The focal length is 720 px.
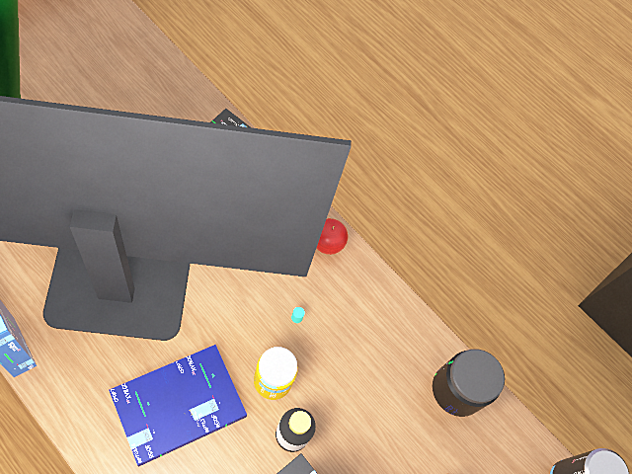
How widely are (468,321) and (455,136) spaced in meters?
0.63

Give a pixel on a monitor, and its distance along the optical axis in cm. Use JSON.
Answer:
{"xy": [103, 194], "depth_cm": 87.1}

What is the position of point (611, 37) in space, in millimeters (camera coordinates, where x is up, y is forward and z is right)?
(724, 2653, 1069)

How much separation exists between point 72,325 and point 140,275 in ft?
0.44

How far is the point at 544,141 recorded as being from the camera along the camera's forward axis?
2412 mm

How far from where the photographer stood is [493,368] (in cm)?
109.1

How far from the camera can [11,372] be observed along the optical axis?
105.9cm

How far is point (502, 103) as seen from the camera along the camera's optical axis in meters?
2.46

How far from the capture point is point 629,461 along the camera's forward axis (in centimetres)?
199.2

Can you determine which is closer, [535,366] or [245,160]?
[245,160]

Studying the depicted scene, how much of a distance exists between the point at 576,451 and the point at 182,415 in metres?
1.32

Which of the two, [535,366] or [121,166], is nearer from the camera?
[121,166]

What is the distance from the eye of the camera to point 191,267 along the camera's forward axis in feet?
3.94

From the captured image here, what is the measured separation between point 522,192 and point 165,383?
1.56m

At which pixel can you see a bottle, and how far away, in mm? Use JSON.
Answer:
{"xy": [295, 430], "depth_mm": 1006}

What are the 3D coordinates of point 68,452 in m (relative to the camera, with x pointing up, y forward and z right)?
(-0.321, 1.049, -0.368)

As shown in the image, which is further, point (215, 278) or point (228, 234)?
point (215, 278)

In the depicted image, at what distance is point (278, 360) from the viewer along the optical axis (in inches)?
41.41

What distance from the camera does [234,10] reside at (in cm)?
247.3

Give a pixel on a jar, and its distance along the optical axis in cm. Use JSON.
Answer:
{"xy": [276, 373], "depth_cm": 104.3}
